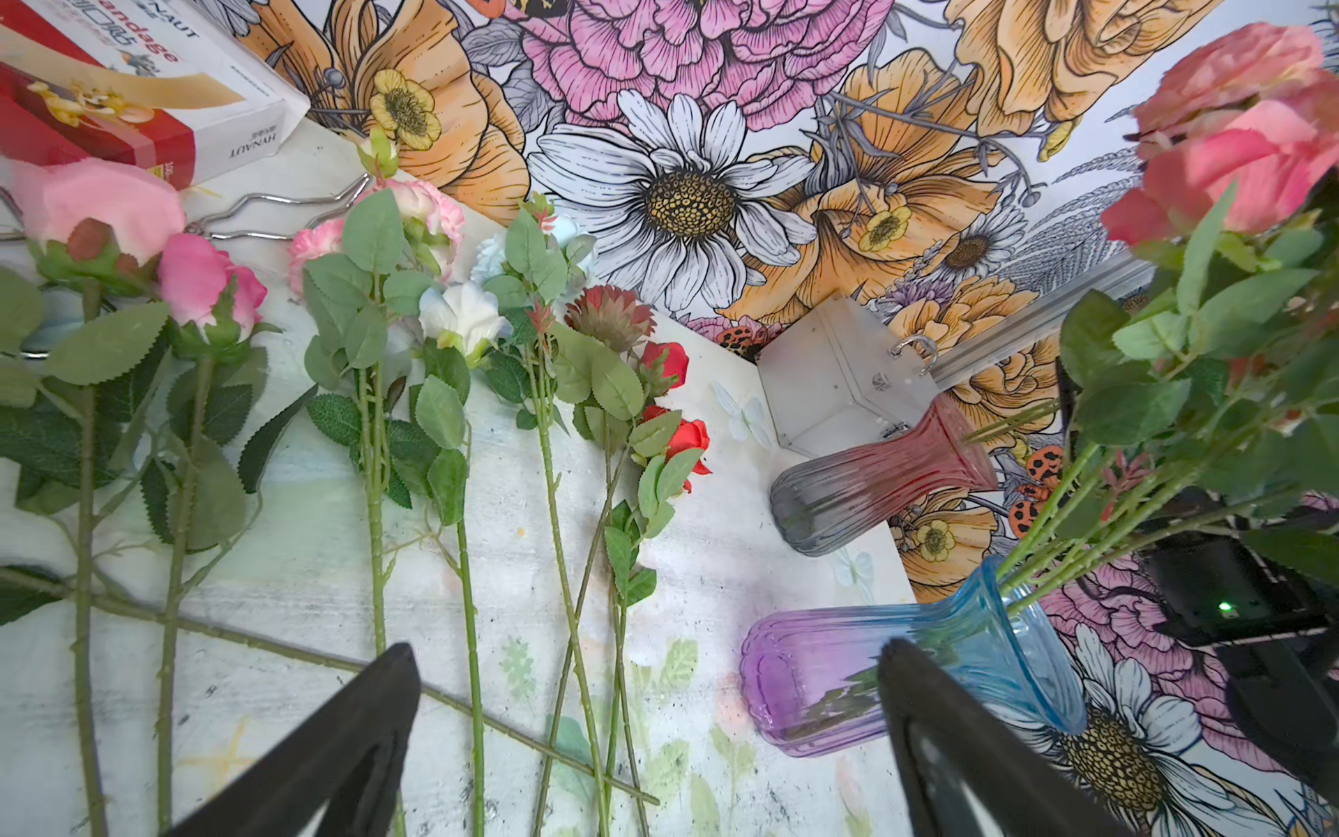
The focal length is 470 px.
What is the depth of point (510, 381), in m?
0.387
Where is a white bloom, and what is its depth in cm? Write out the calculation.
Pixel: (463, 317)
Edge pixels: (437, 344), (487, 291)
Apparent size = sqrt((487 - 437)**2 + (344 - 291)**2) = 73 px
Real size ~ 5.1 cm
Depth = focal length * real size / apparent size = 470 * 5.1 / 73 = 32.8 cm
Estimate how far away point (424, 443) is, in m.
0.322
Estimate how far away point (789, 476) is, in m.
0.574
